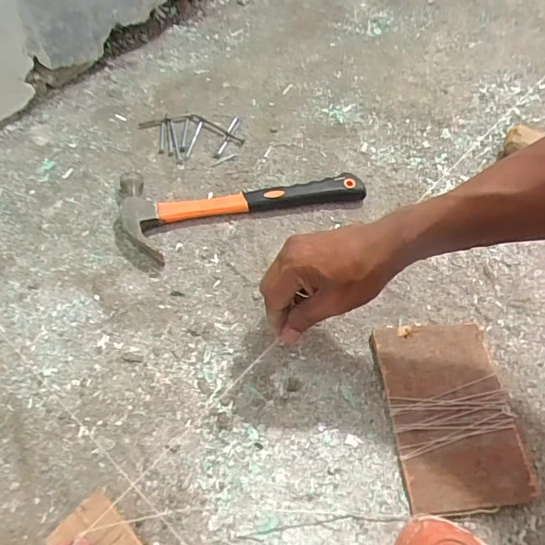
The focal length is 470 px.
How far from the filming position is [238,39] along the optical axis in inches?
28.26

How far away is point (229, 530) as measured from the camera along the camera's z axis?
415 mm

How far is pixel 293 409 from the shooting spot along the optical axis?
18.41 inches

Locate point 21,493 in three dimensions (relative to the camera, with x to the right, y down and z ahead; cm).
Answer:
(-22.6, 19.9, 42.1)

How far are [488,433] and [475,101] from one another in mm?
471

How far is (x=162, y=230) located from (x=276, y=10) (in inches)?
18.35

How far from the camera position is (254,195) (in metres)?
0.562

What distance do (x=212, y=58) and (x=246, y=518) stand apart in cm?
61.4

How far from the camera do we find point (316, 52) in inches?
28.28

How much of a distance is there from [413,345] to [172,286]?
27.0 centimetres

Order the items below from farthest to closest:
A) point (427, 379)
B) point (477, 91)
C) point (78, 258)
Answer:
point (477, 91) > point (78, 258) > point (427, 379)

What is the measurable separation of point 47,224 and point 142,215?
11.9 centimetres

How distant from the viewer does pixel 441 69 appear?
2.328ft

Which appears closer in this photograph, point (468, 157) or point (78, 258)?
point (78, 258)

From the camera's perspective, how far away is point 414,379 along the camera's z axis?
47.9 centimetres

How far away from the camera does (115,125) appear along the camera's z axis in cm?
62.8

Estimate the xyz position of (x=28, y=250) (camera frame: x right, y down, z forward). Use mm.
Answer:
(-280, -26, 536)

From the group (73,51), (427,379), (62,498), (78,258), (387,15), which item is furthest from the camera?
(387,15)

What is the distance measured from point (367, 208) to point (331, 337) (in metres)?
0.180

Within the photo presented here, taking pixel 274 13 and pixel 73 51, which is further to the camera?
pixel 274 13

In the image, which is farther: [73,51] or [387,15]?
[387,15]

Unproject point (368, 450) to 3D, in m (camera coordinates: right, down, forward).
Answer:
(0.093, 0.173, 0.455)

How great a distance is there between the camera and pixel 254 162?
613 millimetres
